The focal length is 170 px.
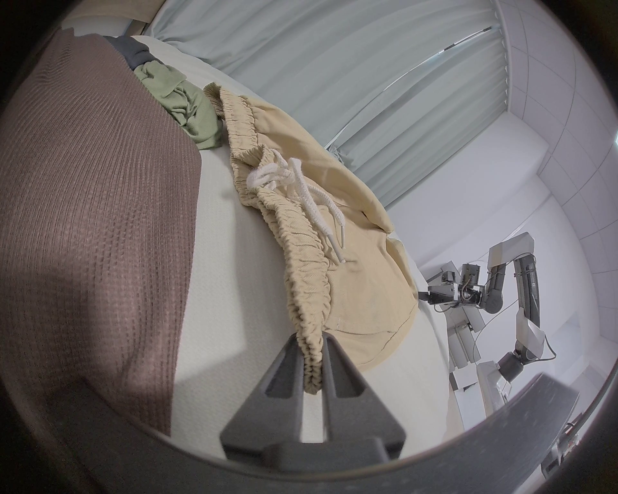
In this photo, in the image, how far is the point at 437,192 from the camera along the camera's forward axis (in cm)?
173.0

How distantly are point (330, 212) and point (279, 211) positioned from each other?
6.5 centimetres

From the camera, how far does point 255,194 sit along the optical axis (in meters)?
0.117

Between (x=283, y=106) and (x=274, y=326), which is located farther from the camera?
(x=283, y=106)

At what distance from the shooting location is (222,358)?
6.2cm

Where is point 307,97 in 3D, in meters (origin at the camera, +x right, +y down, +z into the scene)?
(-0.005, -0.968, 0.852)

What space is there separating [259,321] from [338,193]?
188 millimetres

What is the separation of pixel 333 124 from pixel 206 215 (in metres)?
1.340

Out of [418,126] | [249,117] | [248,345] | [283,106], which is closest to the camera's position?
[248,345]

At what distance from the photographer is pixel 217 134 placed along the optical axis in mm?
132

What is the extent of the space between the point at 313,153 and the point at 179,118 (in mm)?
135

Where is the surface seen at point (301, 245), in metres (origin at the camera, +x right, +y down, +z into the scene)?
(-0.004, -0.001, 0.099)

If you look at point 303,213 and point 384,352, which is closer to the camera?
point 303,213

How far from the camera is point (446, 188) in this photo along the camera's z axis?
1.655m

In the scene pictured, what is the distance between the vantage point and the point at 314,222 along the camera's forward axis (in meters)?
0.113

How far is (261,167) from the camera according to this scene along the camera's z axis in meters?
0.115

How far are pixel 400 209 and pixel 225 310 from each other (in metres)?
2.378

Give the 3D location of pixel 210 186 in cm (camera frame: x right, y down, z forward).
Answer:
(-7.4, -4.6, 11.0)

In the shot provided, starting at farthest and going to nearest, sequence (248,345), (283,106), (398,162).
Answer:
(398,162) → (283,106) → (248,345)

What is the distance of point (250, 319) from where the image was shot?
3.31 inches

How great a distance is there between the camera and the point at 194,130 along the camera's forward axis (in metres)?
0.106

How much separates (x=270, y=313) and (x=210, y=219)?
7.0cm

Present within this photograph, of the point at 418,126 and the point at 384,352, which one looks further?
the point at 418,126
